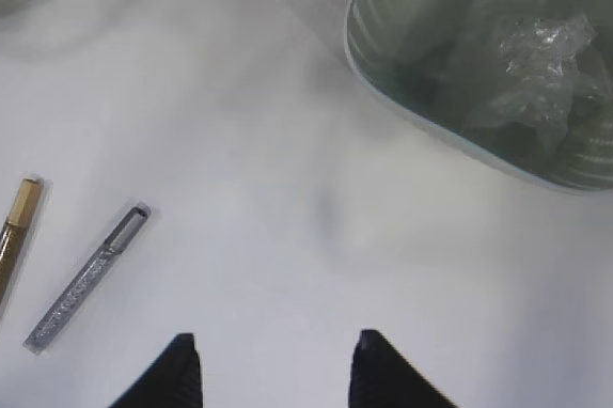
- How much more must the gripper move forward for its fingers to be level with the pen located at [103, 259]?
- Approx. 8.7in.
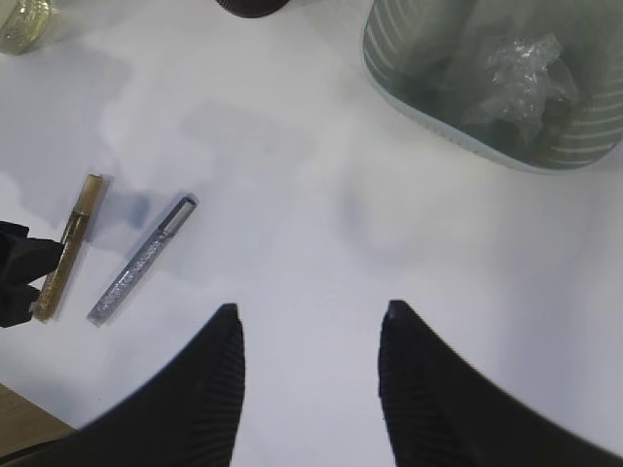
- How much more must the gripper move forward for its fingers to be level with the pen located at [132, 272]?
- Approx. 9.2in.
